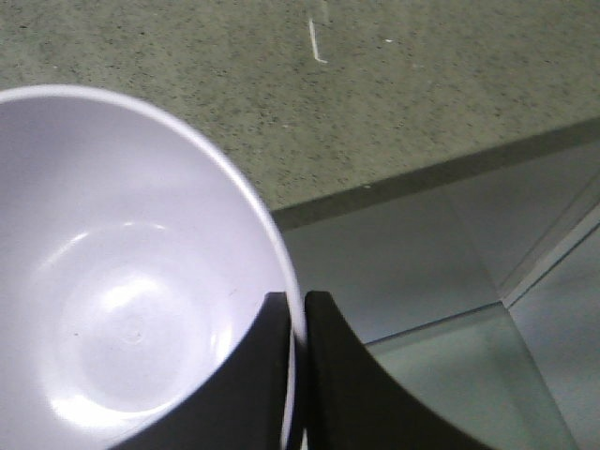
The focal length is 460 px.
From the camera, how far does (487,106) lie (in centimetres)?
34.8

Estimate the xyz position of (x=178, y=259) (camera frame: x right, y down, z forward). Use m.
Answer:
(-0.041, 0.016, 0.156)

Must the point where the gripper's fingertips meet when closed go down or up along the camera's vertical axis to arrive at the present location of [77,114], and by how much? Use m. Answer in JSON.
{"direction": "up", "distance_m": 0.056}

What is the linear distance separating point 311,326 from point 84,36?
418 millimetres

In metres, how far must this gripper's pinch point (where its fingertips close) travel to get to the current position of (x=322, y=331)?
0.027

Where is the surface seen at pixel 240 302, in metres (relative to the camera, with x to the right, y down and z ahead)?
(-0.019, 0.029, 0.146)

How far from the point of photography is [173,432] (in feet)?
0.198

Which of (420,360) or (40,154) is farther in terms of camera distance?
(420,360)

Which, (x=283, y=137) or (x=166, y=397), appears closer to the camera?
(x=166, y=397)

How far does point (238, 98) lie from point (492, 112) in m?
0.193

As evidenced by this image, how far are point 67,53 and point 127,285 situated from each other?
0.333 metres

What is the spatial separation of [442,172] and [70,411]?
0.891 feet

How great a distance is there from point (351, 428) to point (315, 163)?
0.915 feet

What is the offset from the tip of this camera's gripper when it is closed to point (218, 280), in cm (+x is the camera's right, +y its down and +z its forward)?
(-2.7, -0.7, 3.0)

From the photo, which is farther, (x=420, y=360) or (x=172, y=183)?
(x=420, y=360)

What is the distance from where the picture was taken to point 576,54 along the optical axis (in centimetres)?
36.2

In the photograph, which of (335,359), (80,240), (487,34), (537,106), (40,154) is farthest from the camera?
(487,34)

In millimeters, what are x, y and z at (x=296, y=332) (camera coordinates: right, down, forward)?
(-1, 27, 101)

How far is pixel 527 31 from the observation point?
0.378m

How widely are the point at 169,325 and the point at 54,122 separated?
0.072m

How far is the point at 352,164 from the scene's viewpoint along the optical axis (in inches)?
13.07

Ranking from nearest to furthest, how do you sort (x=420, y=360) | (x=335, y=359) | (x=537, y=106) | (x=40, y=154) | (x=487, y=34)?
(x=335, y=359), (x=40, y=154), (x=537, y=106), (x=487, y=34), (x=420, y=360)

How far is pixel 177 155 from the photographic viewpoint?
13.6 cm

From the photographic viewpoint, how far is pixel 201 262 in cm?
15.3

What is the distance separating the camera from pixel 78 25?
0.426m

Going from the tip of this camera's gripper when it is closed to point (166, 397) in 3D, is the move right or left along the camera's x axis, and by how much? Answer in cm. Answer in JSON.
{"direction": "left", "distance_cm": 4.4}

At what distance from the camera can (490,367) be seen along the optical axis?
41.26 inches
